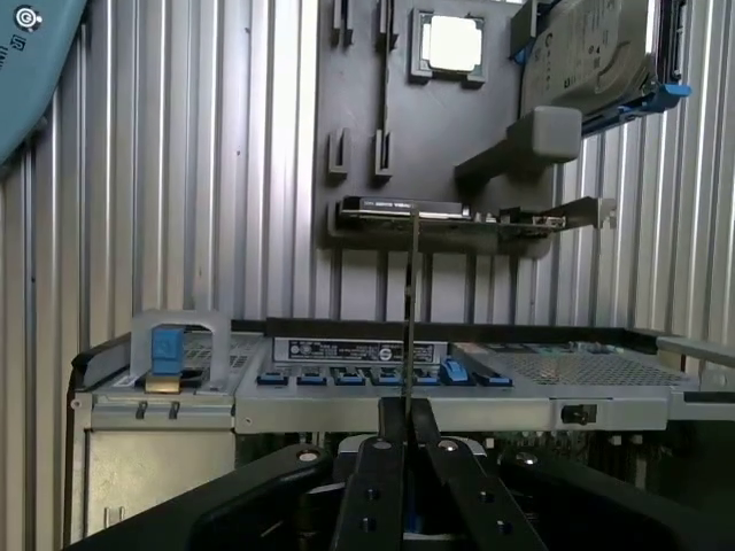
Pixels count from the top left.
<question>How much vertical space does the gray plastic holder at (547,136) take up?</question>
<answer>About 14.4cm</answer>
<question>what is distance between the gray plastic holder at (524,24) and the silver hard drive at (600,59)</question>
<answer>About 10.2cm</answer>
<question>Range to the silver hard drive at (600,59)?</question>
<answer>About 28.6cm</answer>
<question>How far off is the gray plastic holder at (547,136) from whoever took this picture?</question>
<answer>About 25.0cm</answer>
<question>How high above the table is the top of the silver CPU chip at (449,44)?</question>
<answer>About 2.2cm</answer>
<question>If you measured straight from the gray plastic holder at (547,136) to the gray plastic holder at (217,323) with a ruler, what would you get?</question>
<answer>About 20.7cm</answer>
